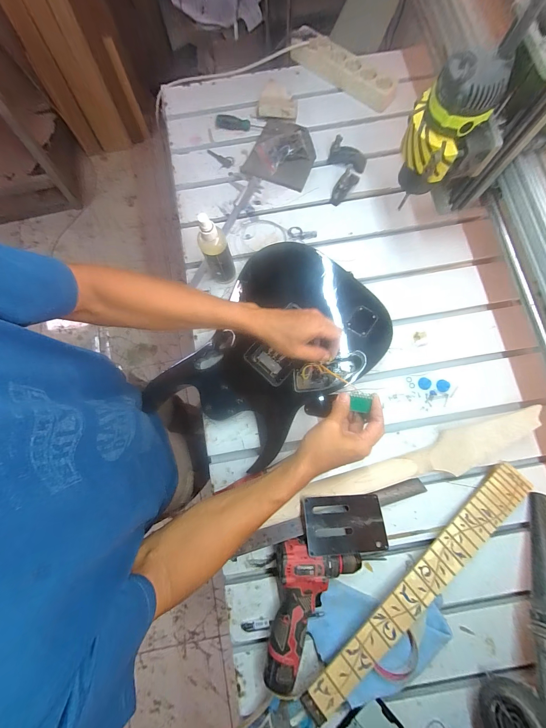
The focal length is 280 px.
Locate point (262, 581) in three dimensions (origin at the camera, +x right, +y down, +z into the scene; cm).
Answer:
(-1.8, 38.5, 49.9)

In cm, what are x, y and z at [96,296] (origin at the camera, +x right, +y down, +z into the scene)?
(-21.6, -8.3, 34.8)

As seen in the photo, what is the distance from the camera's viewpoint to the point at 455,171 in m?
0.418

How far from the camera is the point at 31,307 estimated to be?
0.276 meters

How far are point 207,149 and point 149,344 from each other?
3.214ft

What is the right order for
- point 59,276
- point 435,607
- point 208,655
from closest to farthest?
point 59,276 → point 435,607 → point 208,655

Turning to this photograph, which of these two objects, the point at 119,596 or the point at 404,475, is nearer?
the point at 119,596

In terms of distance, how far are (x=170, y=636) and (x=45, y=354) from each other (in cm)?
140.7

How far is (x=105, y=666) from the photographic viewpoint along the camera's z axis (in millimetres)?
223

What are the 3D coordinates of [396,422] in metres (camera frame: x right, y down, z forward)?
(0.242, 0.116, 0.557)

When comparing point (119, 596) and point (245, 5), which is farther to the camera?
point (245, 5)

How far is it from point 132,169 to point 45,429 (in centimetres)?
191.1

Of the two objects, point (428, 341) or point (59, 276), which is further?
point (428, 341)

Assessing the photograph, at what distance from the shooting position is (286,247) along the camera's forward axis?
1.789 ft

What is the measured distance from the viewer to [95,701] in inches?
8.11

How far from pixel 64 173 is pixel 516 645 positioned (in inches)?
97.48

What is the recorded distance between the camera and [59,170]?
1.584 metres

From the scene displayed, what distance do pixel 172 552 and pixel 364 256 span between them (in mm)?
631

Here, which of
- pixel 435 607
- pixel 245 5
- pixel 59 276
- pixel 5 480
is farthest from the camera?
pixel 245 5

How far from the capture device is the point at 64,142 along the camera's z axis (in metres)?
1.553

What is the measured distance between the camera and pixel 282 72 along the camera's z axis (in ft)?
2.333

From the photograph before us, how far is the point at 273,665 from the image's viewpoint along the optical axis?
0.422 meters

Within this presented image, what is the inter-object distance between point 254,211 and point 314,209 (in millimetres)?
137
